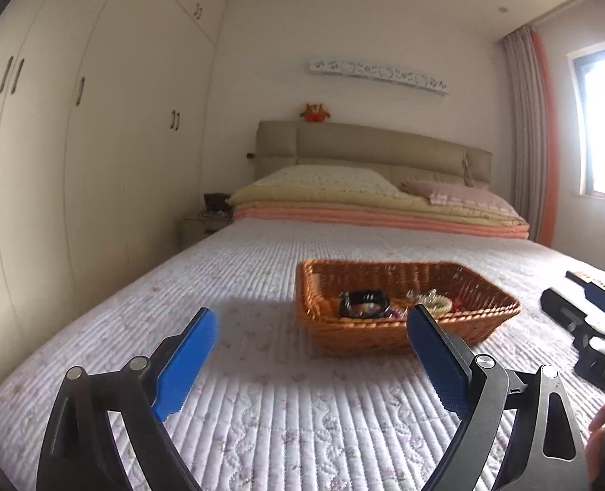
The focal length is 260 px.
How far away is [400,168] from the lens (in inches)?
66.45

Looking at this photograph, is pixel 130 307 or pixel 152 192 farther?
pixel 152 192

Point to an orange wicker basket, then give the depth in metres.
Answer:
[397, 336], 0.239 metres

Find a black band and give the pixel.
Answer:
(363, 300)

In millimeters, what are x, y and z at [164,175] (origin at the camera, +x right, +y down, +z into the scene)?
(-886, -442, 1436)

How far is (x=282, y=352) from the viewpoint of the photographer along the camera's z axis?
0.268 metres

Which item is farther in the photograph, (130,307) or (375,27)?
(375,27)

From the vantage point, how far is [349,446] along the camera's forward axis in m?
0.149

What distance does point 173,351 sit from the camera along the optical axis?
7.9 centimetres

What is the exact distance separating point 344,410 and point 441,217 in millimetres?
1248

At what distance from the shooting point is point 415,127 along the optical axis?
5.751ft

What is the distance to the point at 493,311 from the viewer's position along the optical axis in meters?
0.228

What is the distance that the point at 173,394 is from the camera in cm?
7.1

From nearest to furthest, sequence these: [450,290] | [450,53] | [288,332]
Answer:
[288,332]
[450,290]
[450,53]

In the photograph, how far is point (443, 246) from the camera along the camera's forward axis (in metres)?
0.836

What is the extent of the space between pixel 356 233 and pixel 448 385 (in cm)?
91.5

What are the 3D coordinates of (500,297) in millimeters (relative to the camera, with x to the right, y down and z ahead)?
(273, 74, 274)

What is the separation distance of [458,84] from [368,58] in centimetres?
83.4

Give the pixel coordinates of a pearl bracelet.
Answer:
(437, 302)

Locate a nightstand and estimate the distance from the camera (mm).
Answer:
[202,225], 1672 mm

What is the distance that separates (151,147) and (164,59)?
1.892 ft
